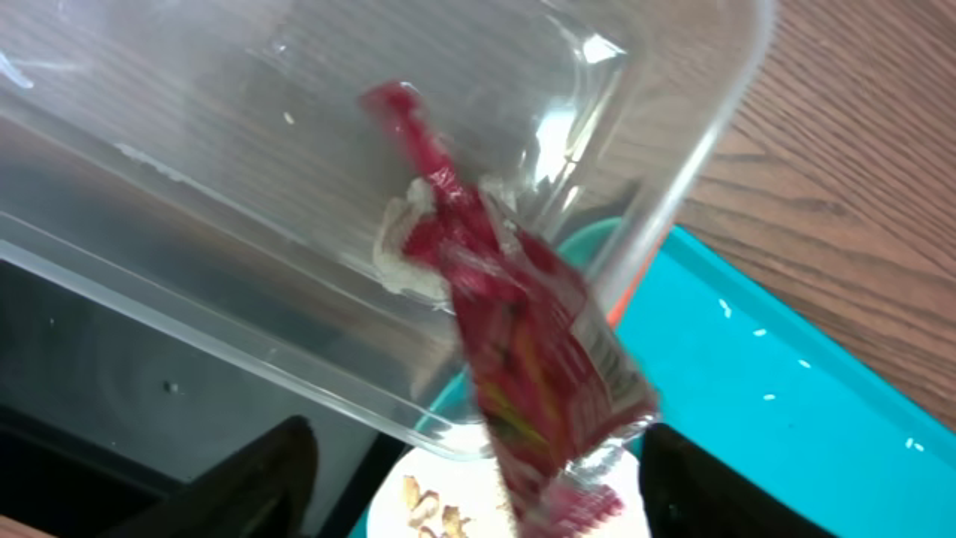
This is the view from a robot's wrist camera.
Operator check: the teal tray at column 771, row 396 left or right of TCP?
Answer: right
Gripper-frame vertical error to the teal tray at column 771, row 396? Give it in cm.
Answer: down 12 cm
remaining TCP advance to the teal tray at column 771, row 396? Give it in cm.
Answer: about 15 cm
